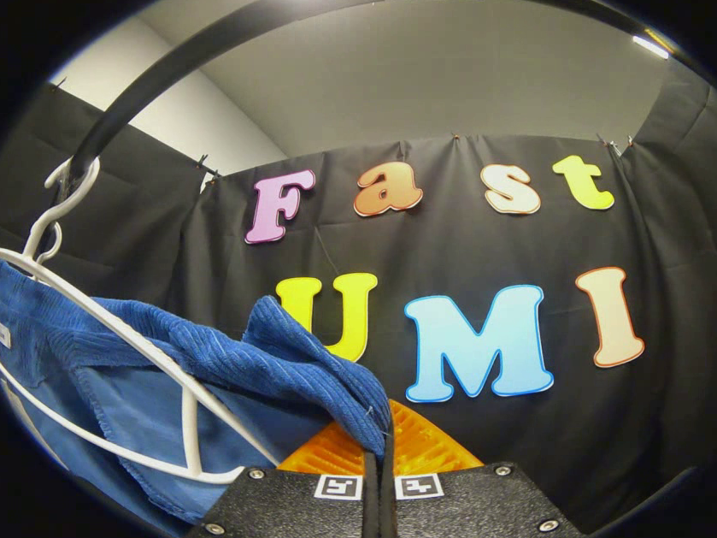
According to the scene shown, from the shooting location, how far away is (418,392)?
57.2 cm

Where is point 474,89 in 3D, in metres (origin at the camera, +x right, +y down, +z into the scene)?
(0.940, -1.753, 1.690)

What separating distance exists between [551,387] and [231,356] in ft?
2.200

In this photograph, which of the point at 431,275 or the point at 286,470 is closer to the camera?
the point at 286,470

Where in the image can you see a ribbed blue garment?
(206, 351)

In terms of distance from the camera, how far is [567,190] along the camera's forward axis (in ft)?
2.181

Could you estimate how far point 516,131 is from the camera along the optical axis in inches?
80.40

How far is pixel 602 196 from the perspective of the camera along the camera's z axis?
600 millimetres

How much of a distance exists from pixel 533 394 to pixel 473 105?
8.260 ft

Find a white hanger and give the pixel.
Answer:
[112,325]

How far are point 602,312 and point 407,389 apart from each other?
1.815 ft

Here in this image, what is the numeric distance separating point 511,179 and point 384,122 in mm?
1975

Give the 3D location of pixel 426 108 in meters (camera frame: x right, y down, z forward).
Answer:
(0.579, -1.650, 2.013)

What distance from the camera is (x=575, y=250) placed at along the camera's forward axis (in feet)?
1.910

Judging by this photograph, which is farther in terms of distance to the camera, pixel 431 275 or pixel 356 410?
pixel 431 275

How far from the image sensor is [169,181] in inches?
39.16

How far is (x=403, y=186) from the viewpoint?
84.1cm

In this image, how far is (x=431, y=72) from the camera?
5.257ft

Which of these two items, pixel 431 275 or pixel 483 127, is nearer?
pixel 431 275
